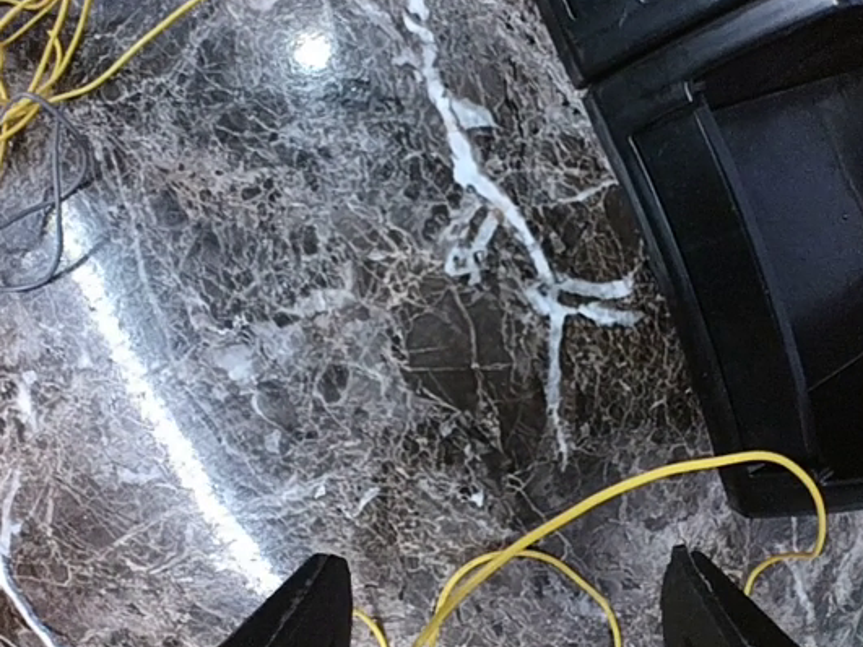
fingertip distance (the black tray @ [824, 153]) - 172 mm.
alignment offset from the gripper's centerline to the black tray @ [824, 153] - Right 113 mm, up 61 mm.
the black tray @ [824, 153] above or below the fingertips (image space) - Above.
